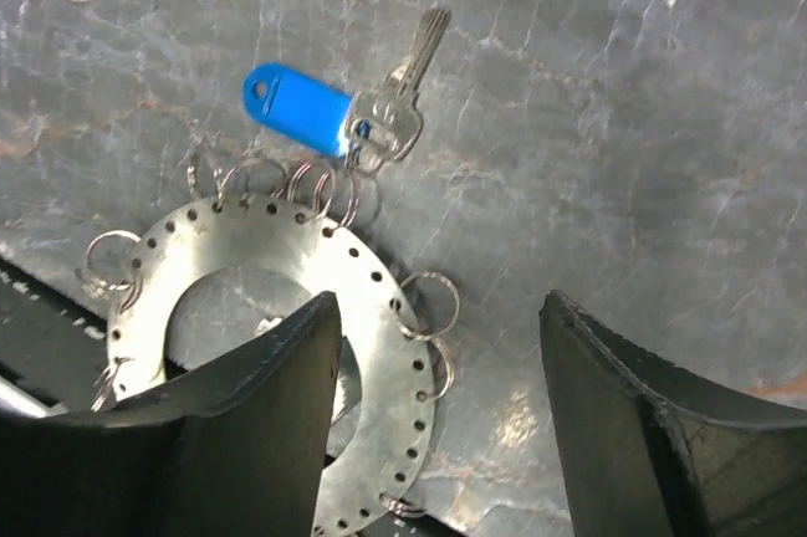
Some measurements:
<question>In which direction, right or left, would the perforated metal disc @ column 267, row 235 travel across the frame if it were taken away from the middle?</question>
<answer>left</answer>
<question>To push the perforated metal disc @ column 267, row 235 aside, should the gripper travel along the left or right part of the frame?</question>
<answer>left</answer>
